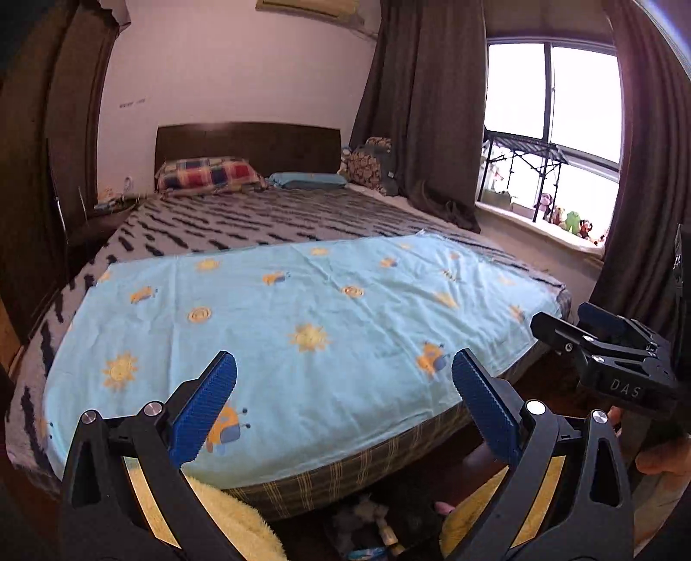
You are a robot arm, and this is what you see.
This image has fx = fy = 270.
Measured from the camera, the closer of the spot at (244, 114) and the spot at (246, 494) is the spot at (246, 494).
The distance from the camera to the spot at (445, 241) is 0.940 m.
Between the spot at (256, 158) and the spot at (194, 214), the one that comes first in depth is the spot at (194, 214).
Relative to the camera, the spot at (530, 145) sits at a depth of 1.194 m.
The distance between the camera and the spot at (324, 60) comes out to 1.651 m.
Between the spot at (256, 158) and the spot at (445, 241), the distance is 1.517 m.
